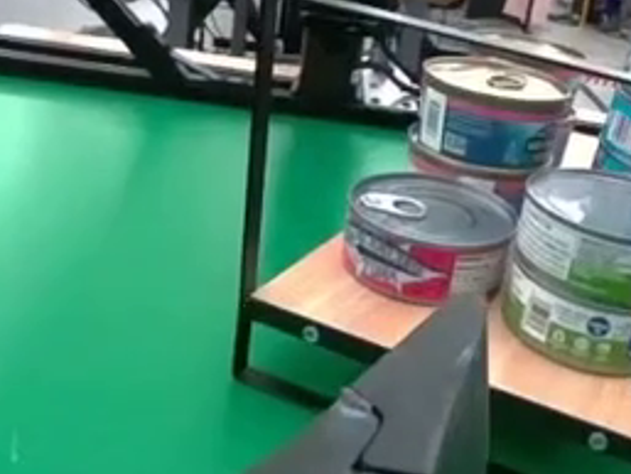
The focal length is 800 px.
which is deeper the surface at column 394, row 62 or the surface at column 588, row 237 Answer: surface at column 394, row 62
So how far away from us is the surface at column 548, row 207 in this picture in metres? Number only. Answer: 0.332
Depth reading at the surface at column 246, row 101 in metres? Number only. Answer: 0.748
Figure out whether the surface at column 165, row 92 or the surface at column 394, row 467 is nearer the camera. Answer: surface at column 394, row 467
